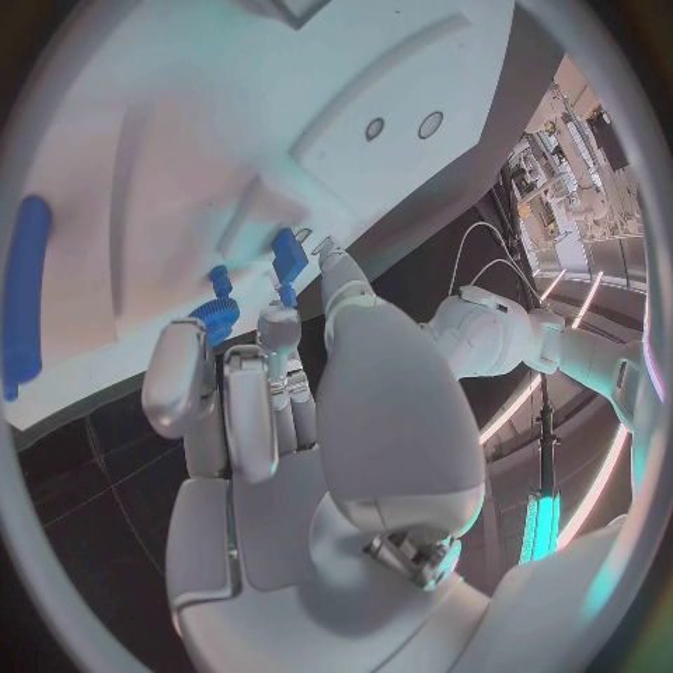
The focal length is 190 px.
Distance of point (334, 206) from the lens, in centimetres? about 13.8 cm
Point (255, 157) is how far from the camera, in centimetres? about 6.9 cm
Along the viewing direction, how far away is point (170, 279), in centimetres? about 9.4 cm
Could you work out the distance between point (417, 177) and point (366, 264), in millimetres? about 230 mm
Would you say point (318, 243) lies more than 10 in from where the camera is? no
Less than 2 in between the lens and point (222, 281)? no
